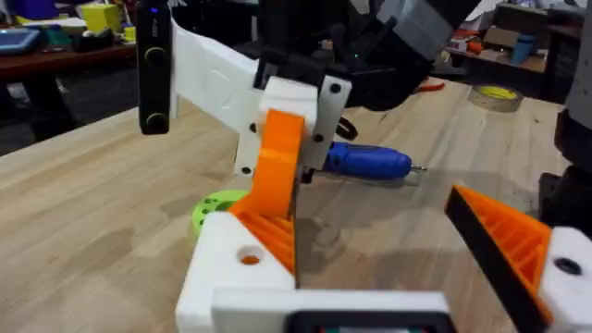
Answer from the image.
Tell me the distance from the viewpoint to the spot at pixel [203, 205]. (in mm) Maybe 400 mm.
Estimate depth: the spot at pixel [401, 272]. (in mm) Approximately 358 mm.
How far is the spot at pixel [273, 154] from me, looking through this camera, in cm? The camera is 16.3 cm from the spot at pixel [273, 154].
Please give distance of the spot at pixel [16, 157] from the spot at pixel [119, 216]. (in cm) 23.6 cm
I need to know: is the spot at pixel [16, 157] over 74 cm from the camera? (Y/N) N.
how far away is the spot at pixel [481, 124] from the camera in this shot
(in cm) Looks like 67.6 cm.
